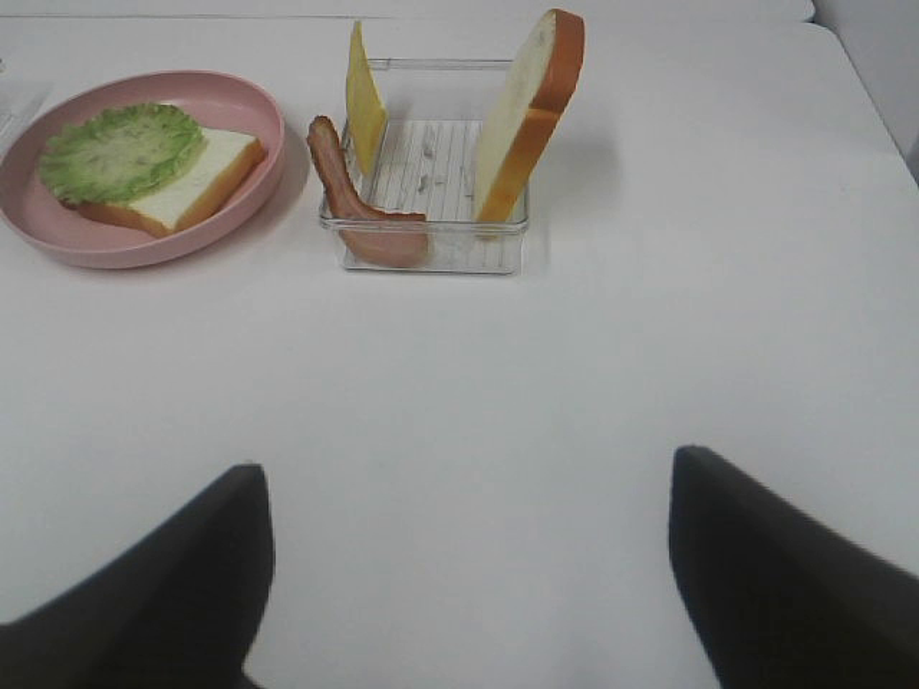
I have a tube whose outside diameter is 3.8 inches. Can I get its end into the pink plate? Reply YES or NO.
YES

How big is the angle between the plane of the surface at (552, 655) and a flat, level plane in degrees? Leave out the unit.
0

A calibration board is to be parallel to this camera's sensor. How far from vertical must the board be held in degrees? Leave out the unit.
53

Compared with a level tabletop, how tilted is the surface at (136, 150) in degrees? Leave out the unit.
2

